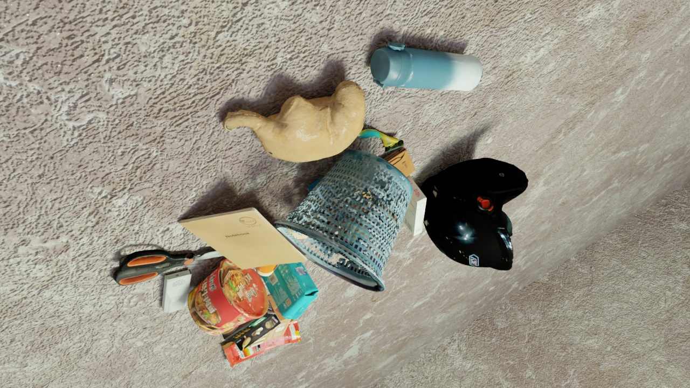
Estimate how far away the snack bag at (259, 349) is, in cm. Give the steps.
Edges: (225, 356), (299, 328)
Real span ≈ 21.5 cm
Span in the image = √((299 - 225)² + (356 - 328)²) = 79 px
Focal length ≈ 490 px
Distance = focal length · real span / span in the image = 490 · 21.5 / 79 = 133.4 cm
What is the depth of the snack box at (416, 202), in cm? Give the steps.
Edges: (417, 185), (413, 236)
Real span ≈ 11.8 cm
Span in the image = √((417 - 413)² + (236 - 185)²) = 51 px
Distance = focal length · real span / span in the image = 490 · 11.8 / 51 = 113.4 cm
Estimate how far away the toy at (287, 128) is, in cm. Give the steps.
Edges: (225, 129), (363, 91)
Real span ≈ 22.0 cm
Span in the image = √((363 - 225)² + (129 - 91)²) = 143 px
Distance = focal length · real span / span in the image = 490 · 22.0 / 143 = 75.4 cm
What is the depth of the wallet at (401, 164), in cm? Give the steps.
Edges: (385, 152), (419, 199)
Real span ≈ 12.3 cm
Span in the image = √((419 - 385)² + (199 - 152)²) = 58 px
Distance = focal length · real span / span in the image = 490 · 12.3 / 58 = 103.9 cm
